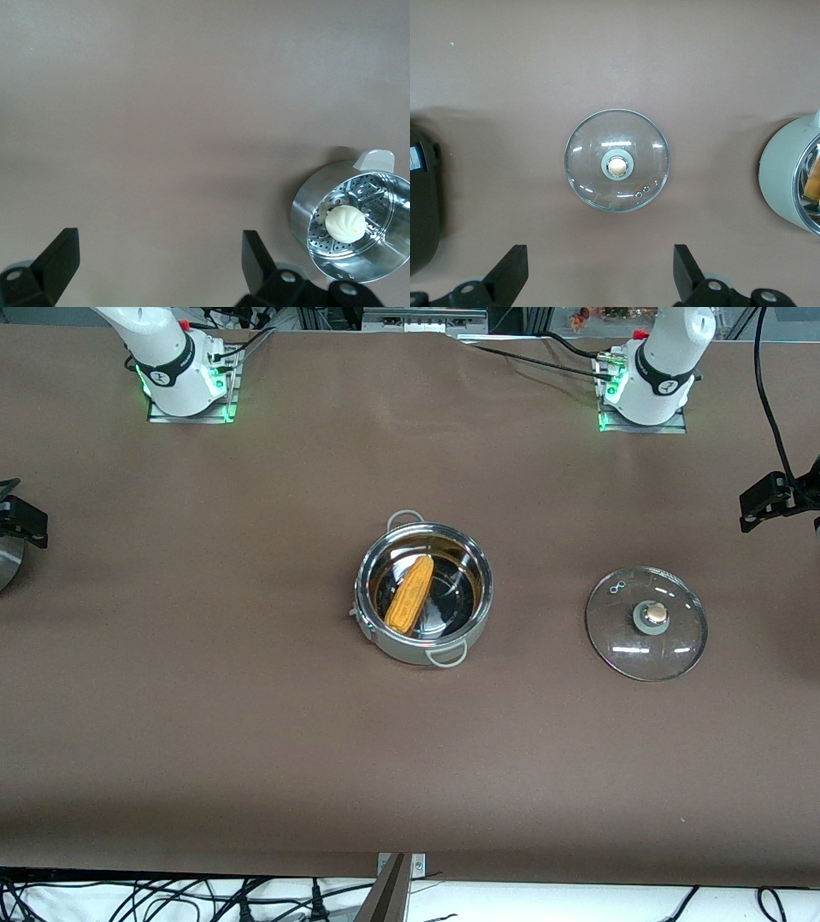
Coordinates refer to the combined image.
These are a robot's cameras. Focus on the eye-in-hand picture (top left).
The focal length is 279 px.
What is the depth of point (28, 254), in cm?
57.8
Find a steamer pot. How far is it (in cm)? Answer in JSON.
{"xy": [311, 205], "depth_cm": 52.1}
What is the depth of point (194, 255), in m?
0.602
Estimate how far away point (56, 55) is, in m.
0.499
